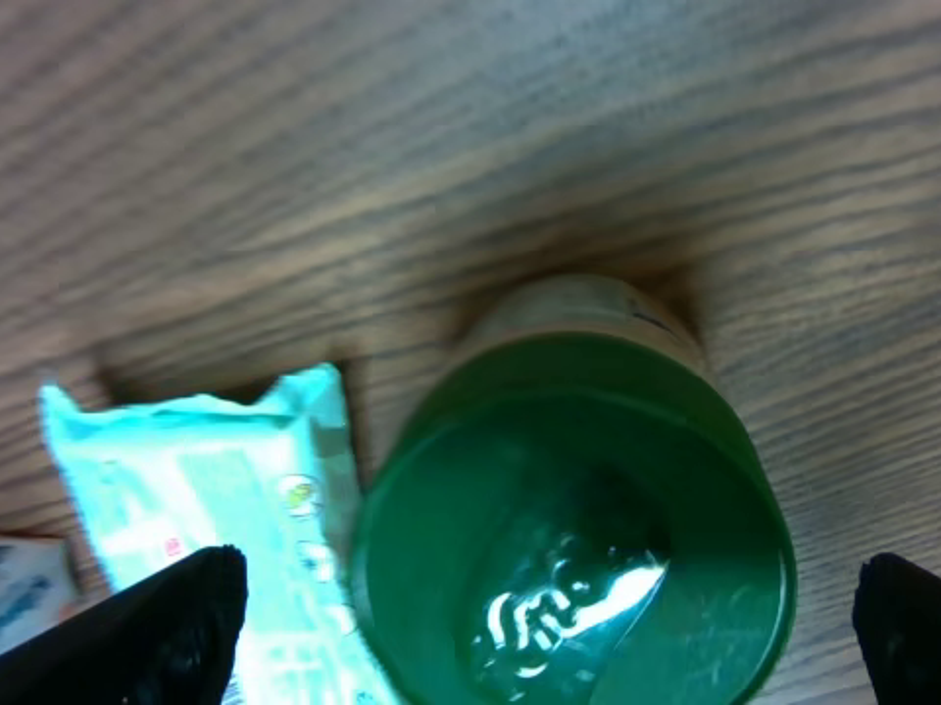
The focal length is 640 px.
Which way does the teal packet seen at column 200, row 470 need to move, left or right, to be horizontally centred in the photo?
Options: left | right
right

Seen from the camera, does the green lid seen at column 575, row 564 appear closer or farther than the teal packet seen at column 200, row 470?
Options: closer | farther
closer

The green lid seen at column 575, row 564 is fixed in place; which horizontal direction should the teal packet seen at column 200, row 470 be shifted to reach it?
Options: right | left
right

